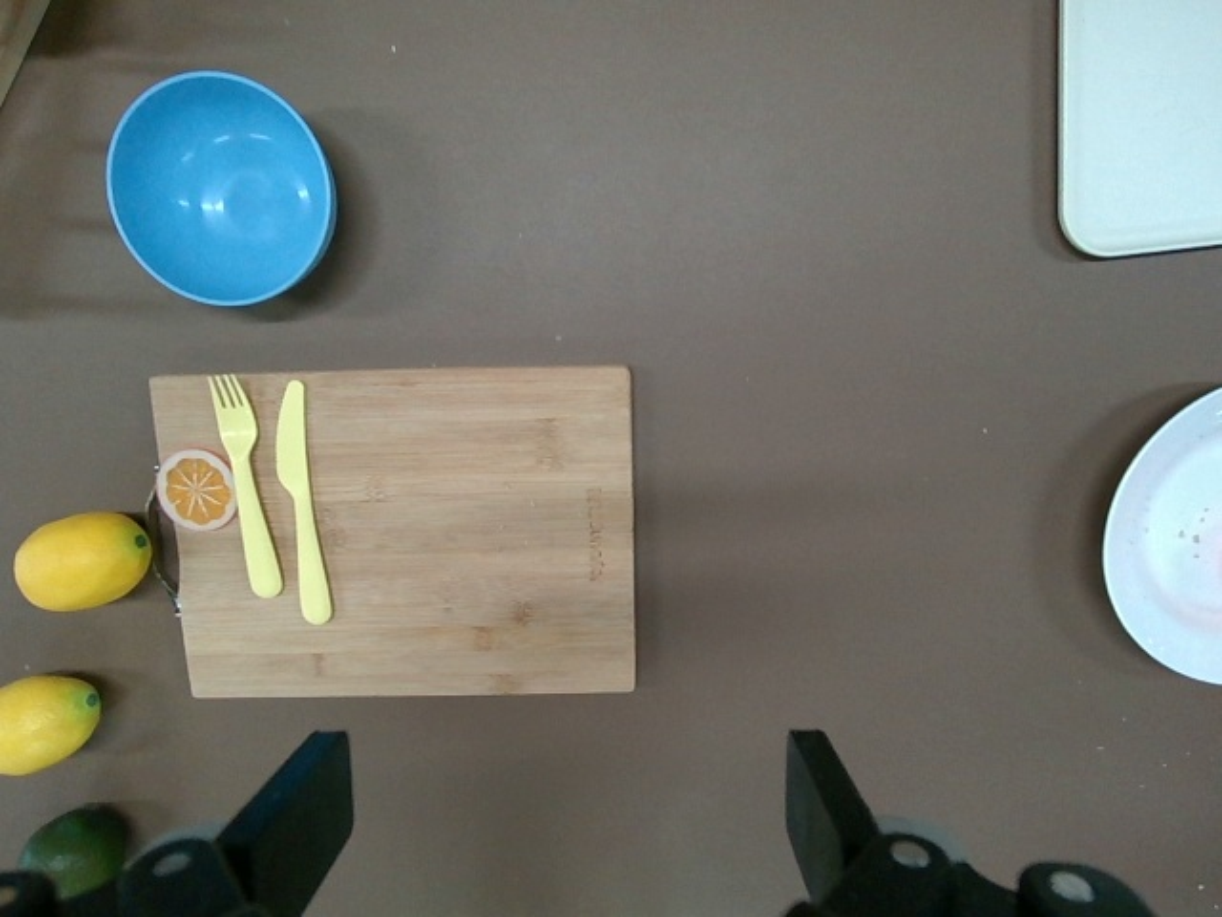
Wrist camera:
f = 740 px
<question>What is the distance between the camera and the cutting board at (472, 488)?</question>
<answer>Roughly 52.0 centimeters.</answer>
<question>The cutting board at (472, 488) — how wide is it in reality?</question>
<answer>The cutting board at (472, 488): about 32.6 centimeters.</answer>
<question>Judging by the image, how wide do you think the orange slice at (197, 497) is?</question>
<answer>It measures about 5.5 centimeters.</answer>
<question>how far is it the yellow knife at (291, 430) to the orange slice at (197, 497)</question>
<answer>Just about 8.4 centimeters.</answer>
